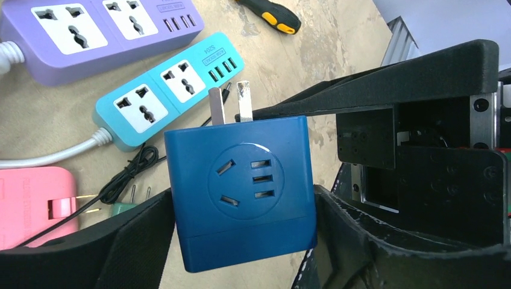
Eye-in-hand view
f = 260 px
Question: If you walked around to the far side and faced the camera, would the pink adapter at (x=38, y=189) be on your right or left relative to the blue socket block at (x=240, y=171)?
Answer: Right.

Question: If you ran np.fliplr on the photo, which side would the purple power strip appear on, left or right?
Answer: Right.

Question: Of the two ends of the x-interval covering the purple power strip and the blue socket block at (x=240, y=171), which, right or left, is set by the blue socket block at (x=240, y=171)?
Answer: Right.

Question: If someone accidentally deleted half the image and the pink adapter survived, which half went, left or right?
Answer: Right.

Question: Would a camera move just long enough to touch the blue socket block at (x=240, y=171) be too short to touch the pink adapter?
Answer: Yes.

